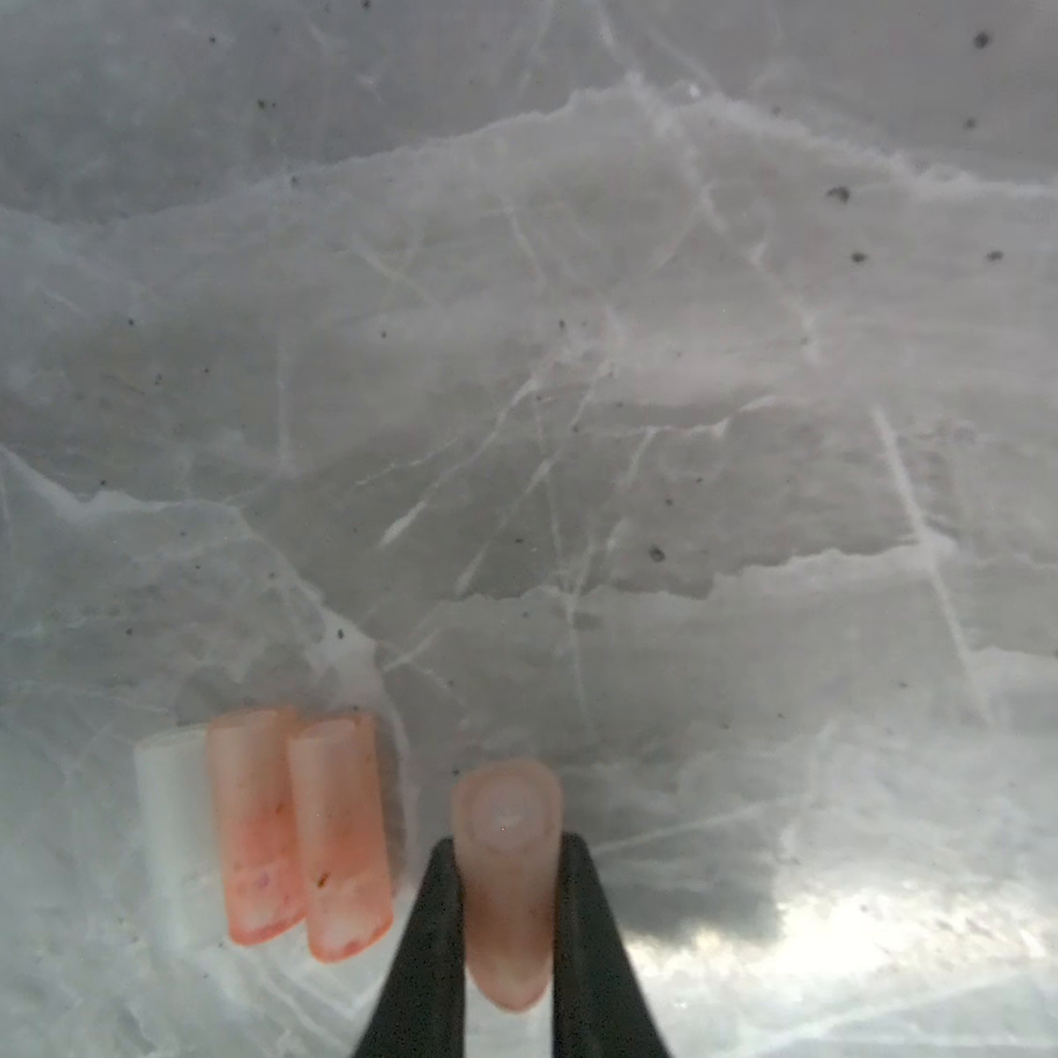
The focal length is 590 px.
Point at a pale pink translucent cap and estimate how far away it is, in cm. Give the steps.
Position in the image: (508, 879)
Edge pixels: (461, 885), (555, 885)
Span in pixels = 555 - 461 = 94 px
Real span ≈ 1.3 cm
Distance from the camera = focal length * real span / span in pixels = 590 * 1.3 / 94 = 8.2 cm
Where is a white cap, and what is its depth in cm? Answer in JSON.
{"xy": [173, 826], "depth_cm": 10.8}
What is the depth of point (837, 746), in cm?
9.8
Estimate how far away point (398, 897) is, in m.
0.113
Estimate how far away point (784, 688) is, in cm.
9.9
